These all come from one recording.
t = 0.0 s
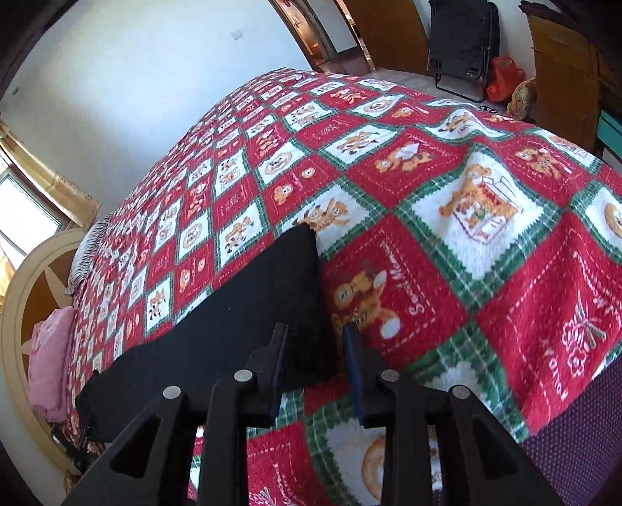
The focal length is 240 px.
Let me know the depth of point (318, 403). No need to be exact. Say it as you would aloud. One hundred eight millimetres
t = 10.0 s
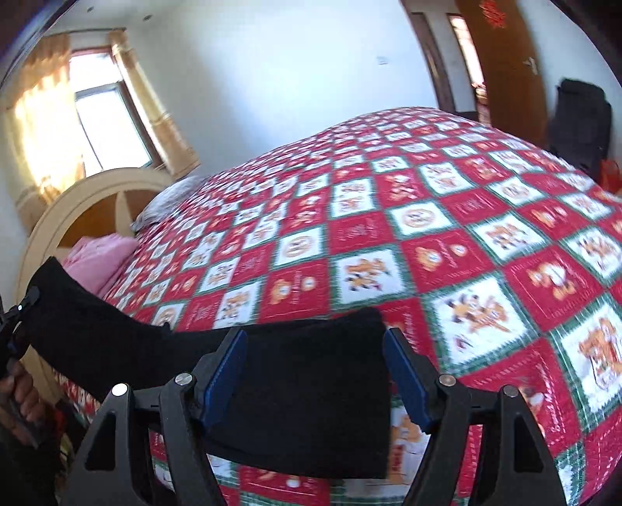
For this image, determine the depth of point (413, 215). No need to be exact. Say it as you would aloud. Three hundred thirty-five millimetres
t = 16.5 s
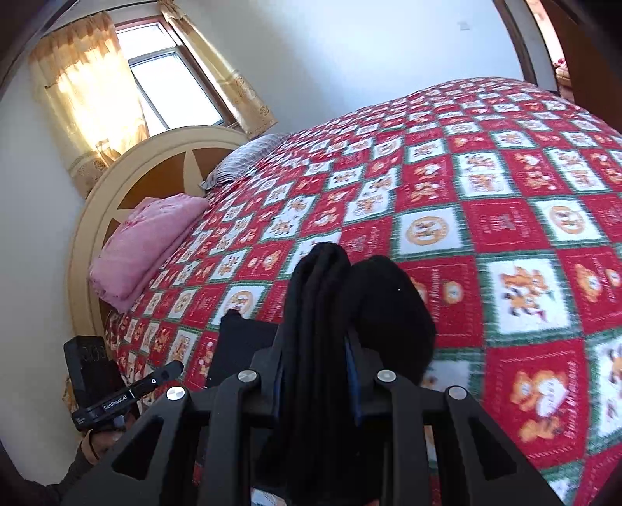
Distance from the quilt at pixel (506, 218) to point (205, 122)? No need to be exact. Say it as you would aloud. Two thousand twenty-five millimetres
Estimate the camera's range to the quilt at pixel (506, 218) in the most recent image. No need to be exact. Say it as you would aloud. Two hundred four millimetres
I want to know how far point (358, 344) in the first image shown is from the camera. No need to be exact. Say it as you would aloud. Ninety-six millimetres
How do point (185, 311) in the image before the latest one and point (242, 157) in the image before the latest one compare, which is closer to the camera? Point (185, 311) in the image before the latest one
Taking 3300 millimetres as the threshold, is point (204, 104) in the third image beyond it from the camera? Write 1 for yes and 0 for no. 0
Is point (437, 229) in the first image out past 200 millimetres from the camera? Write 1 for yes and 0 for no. 0
